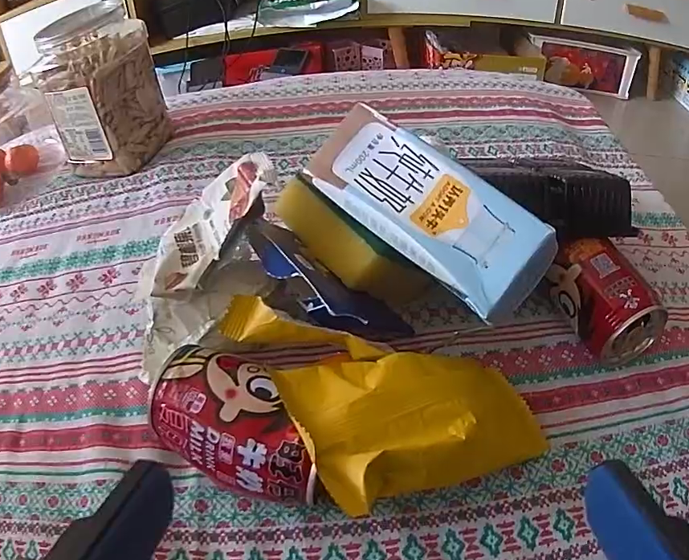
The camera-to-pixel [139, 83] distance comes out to 38.1 centimetres.
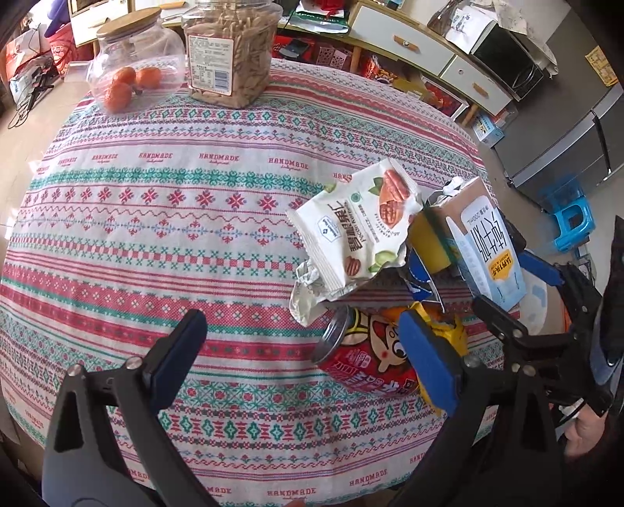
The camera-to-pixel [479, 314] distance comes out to 13.7 centimetres.
